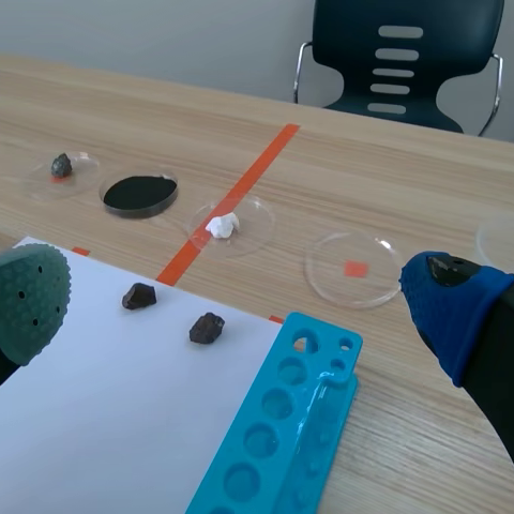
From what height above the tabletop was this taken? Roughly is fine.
30 cm

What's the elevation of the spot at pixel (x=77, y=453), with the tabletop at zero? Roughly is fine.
0 cm

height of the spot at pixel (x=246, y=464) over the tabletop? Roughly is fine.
7 cm

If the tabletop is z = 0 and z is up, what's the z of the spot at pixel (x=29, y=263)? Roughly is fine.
23 cm

